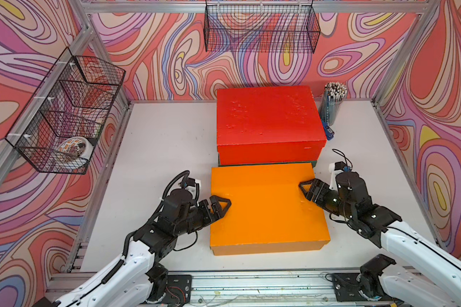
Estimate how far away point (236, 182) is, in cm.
86.3
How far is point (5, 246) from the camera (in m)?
0.627
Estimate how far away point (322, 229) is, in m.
0.751
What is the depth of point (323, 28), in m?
0.988
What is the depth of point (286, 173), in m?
0.860
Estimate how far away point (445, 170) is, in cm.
85.3
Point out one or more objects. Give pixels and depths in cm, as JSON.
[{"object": "patterned bowl in basket", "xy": [73, 152], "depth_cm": 70.9}, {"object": "clear cup of pencils", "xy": [334, 94], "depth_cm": 100.1}]
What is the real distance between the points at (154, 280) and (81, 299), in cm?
21.0
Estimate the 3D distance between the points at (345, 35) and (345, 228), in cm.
71.5
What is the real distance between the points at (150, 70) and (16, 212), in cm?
68.3
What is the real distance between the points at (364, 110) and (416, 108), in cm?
24.2
